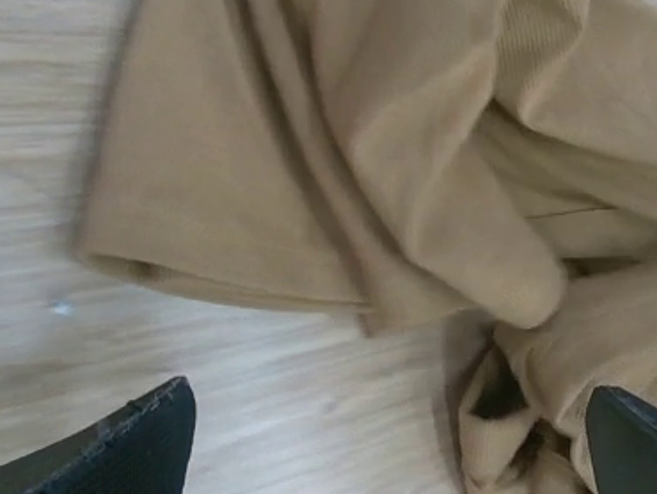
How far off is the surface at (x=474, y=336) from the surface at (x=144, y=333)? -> About 13cm, straight-line.
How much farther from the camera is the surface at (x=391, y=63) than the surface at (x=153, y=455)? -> The surface at (x=391, y=63) is 9cm farther back.
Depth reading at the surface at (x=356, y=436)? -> About 25cm from the camera.
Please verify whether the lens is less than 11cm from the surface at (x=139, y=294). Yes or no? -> no
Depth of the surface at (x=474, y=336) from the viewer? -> Approximately 29cm.
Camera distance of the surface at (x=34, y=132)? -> Its depth is about 21cm.
